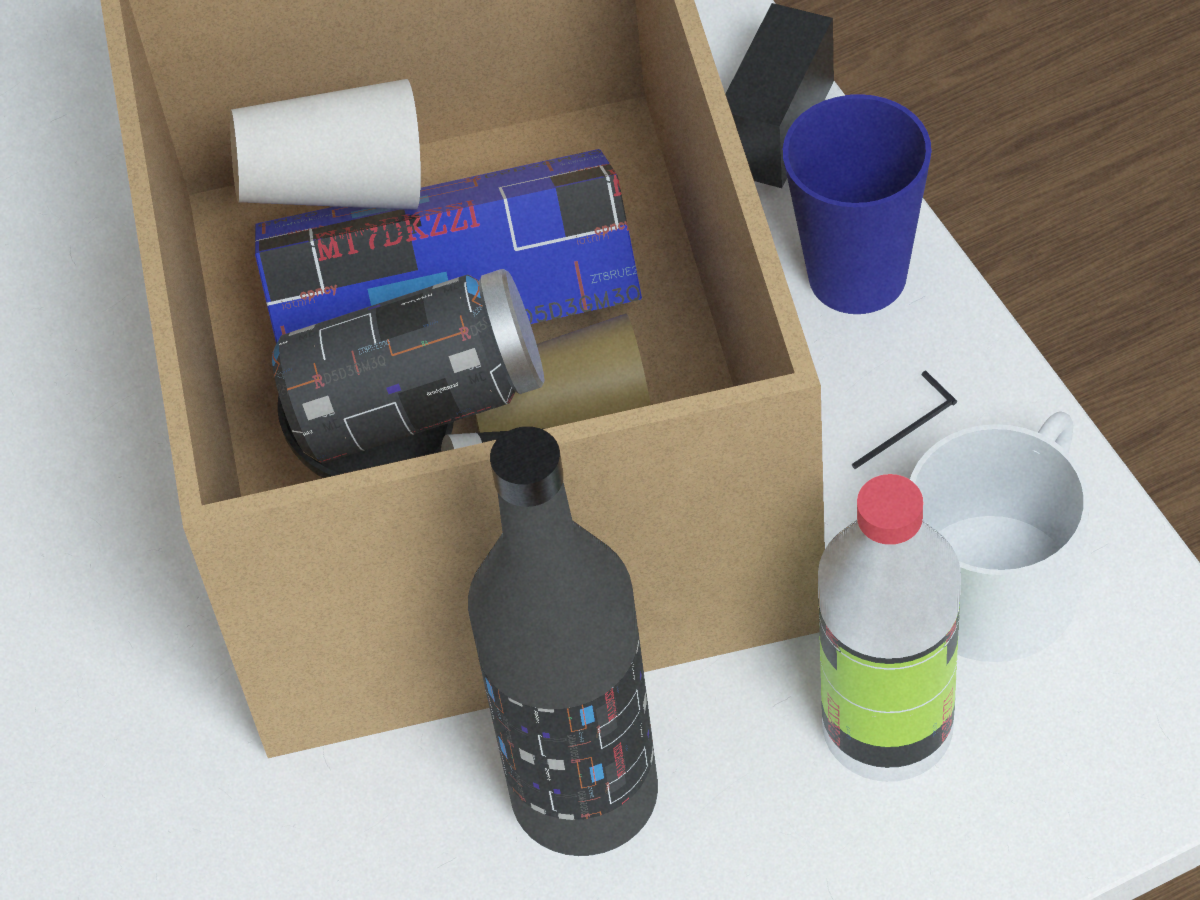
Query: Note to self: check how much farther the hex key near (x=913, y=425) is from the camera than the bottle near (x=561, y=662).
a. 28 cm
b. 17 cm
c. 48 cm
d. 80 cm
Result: a
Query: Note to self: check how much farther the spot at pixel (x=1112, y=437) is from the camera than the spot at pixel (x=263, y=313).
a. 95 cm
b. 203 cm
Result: a
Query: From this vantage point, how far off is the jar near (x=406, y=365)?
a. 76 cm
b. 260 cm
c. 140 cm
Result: c
